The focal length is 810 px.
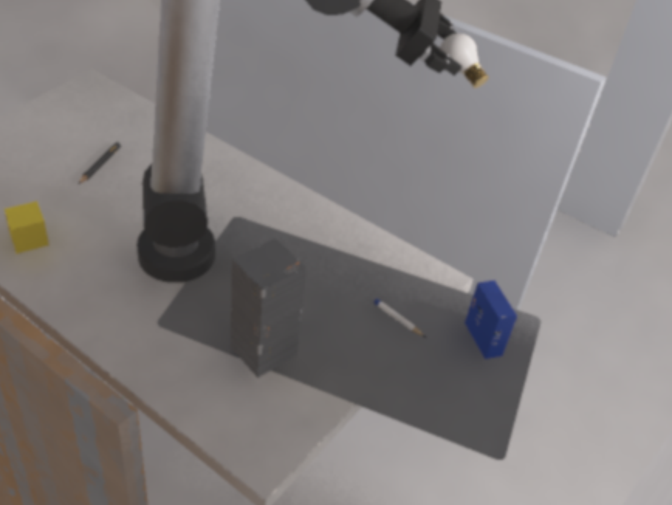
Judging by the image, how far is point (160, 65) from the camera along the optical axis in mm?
1056

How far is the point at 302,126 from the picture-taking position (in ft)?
6.08

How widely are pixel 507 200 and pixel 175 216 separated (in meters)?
0.71

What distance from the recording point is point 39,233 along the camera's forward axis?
1.28 m

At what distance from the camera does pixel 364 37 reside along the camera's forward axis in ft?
5.29

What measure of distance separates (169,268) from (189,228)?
8.4cm

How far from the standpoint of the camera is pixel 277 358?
1.17 meters

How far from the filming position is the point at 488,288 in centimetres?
121.7

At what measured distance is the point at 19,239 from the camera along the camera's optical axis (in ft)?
4.17

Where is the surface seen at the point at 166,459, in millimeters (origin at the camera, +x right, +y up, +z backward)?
(-400, -488, -1911)

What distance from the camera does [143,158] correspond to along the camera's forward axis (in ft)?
4.92

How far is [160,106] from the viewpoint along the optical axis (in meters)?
1.09

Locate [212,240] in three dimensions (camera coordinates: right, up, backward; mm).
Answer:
(-200, 19, -1310)

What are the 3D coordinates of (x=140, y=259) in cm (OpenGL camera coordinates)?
(-31.3, -1.1, -128.1)
